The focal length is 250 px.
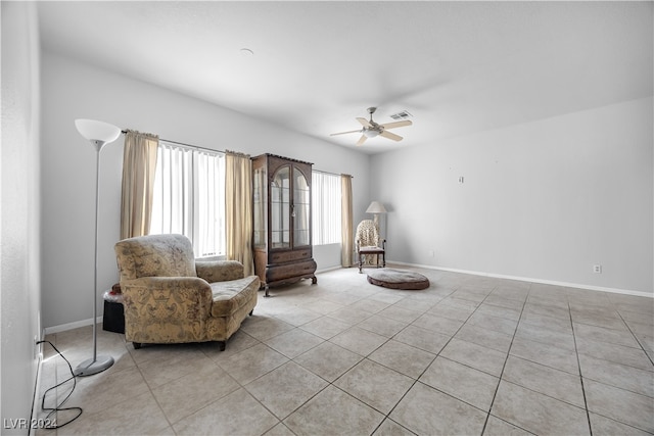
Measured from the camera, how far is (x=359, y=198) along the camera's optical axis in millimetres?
6344

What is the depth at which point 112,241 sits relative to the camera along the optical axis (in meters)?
2.81

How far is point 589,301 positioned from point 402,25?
4.16m

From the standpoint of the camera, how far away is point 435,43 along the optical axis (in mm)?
2393

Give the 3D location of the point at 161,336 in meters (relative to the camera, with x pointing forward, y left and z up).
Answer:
(2.10, 1.37, -0.99)

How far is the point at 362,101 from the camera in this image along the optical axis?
3584mm

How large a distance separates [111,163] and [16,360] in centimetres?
239

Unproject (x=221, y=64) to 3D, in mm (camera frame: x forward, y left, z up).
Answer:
(2713, 1138, 1649)

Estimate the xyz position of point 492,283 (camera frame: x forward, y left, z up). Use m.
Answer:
(4.30, -2.81, -1.11)

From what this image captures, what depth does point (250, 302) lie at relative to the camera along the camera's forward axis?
2643mm

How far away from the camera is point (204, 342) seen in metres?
2.29

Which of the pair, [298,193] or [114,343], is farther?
[298,193]

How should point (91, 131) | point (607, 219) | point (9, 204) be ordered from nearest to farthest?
point (9, 204) < point (91, 131) < point (607, 219)

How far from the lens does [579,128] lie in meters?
4.00

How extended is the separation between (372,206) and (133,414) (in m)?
5.17

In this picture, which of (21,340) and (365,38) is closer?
(21,340)

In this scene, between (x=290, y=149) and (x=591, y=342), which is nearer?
(x=591, y=342)

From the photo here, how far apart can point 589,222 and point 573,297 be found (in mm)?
1292

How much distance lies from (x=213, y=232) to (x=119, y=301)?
1.40 meters

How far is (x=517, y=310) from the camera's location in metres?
3.04

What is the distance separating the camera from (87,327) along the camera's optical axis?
261cm

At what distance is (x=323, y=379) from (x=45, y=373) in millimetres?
2030

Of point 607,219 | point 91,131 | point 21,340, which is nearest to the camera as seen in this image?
point 21,340
